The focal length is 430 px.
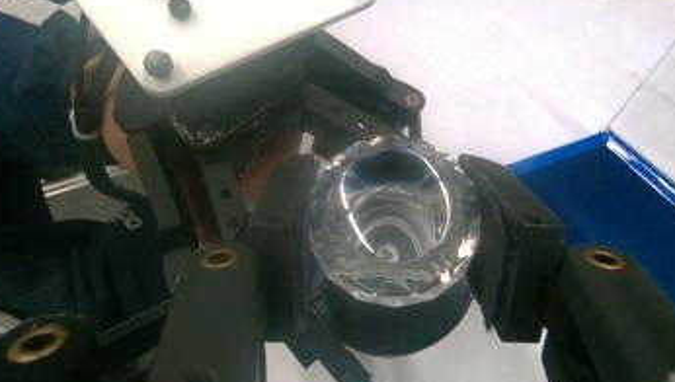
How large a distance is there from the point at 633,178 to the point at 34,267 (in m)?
0.373

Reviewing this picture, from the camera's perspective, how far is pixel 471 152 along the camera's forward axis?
275mm

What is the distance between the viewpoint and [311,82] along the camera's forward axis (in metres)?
0.159

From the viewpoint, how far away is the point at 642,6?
36.3cm

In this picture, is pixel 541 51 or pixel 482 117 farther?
pixel 541 51

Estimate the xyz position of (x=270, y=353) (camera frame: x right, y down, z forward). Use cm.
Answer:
(-3.2, 7.8, 20.7)

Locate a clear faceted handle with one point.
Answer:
(393, 215)

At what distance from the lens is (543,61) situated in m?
0.329

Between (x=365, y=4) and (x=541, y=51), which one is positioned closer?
(x=365, y=4)

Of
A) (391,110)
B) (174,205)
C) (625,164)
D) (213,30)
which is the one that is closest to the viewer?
(213,30)

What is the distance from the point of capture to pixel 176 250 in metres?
0.136

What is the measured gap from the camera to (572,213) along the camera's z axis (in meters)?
0.221

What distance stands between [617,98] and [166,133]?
30.2 cm

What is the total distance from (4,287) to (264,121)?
23.4 cm

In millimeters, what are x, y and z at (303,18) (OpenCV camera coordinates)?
(-8, -42, 101)

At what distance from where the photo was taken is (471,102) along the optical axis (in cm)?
30.7

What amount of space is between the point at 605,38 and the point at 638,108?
9.1 centimetres

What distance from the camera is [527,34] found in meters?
0.355
